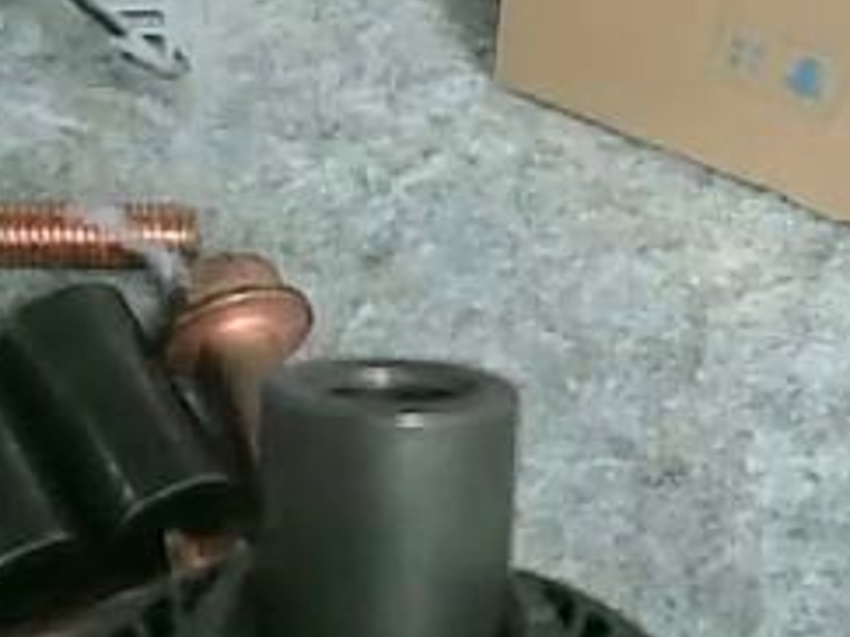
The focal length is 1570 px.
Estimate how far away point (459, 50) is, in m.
0.25
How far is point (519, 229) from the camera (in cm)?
22.6
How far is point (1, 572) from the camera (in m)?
0.18
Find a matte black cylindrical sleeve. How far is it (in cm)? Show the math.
Location: (379, 586)
Opposite edges: (256, 623), (507, 629)
Apparent span = √((507 - 256)² + (629 - 623)²) = 251 px
Real span ≈ 1.9 cm
Distance from the camera = focal length · real span / apparent span = 1570 · 1.9 / 251 = 11.9 cm
